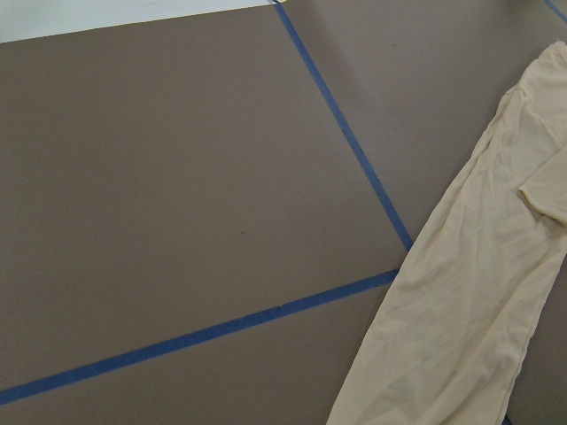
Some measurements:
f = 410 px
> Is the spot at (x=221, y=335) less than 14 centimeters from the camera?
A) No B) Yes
A) No
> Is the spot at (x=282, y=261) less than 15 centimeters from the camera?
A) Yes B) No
B) No
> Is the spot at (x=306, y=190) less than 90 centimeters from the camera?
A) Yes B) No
A) Yes
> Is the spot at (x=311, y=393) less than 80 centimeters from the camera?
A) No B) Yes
B) Yes
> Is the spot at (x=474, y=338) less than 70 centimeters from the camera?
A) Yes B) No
A) Yes
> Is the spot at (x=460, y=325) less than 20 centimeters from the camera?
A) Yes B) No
B) No
